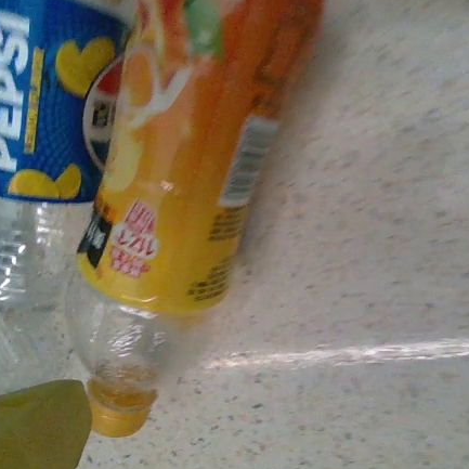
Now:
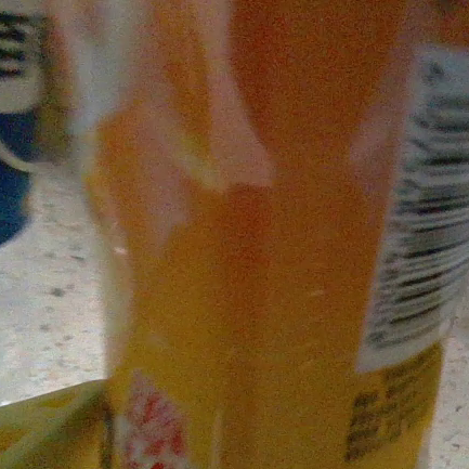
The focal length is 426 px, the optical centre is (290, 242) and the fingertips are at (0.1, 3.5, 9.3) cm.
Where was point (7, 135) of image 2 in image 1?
[98, 152]
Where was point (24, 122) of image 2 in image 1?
[104, 147]
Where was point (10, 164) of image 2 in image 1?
[97, 165]
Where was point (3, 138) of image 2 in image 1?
[96, 153]
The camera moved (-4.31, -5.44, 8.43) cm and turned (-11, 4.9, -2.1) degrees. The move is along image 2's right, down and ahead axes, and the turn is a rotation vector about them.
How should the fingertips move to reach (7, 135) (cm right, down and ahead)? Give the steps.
In image 1: (98, 152)
Lens distortion: small
Corrected for the turn = (98, 152) rotated by (11, -4.9, 2.1) degrees = (43, 47)
Parallax in y = 47 - 135 = -88 px
Pixels from centre = 47 - 242 = -195 px
Depth = (focal length * move down - pixels from centre * move ahead) / parallax = (426 * (-5.44) - (-195) * 8.43) / (-88) = (-2317.44 - (-1643.85)) / (-88) = -673.59 / (-88) = 7.7 cm
Right of the camera = (x - centre x) * depth / focal length = (7 - 290) * 7.7 / 426 = -5.1 cm
Down from the camera = (y - centre y) * depth / focal length = (135 - 242) * 7.7 / 426 = -1.9 cm
From the fingertips = (right, down, depth) - fingertips = (-5.1, -1.9, 7.7) - (0.1, 3.5, 9.3) = (-5.2, -5.4, -1.6) cm
Is that point where the fingertips would close? no
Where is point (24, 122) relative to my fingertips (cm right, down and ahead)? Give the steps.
In image 1: (104, 147)
Lens distortion: small
Corrected for the turn = (104, 147) rotated by (11, -4.9, 2.1) degrees = (50, 41)
Parallax in y = 41 - 122 = -81 px
Pixels from centre = 41 - 242 = -201 px
Depth = (focal length * move down - pixels from centre * move ahead) / parallax = (426 * (-5.44) - (-201) * 8.43) / (-81) = (-2317.44 - (-1694.43)) / (-81) = -623.01 / (-81) = 7.7 cm
Right of the camera = (x - centre x) * depth / focal length = (24 - 290) * 7.7 / 426 = -4.8 cm
Down from the camera = (y - centre y) * depth / focal length = (122 - 242) * 7.7 / 426 = -2.2 cm
From the fingertips = (right, down, depth) - fingertips = (-4.8, -2.2, 7.7) - (0.1, 3.5, 9.3) = (-4.9, -5.7, -1.6) cm
Is that point where the fingertips would close? no
